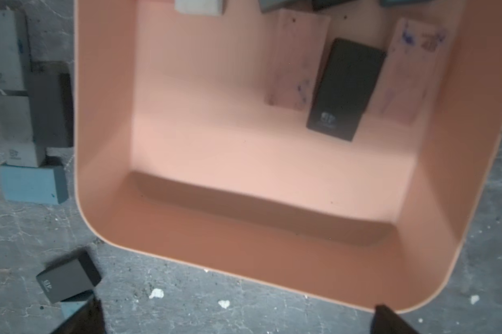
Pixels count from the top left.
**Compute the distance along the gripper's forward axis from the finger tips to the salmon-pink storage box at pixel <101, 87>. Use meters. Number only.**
0.083

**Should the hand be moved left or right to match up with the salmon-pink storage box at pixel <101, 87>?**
left

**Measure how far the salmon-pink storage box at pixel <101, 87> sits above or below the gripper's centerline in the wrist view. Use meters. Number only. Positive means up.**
0.056

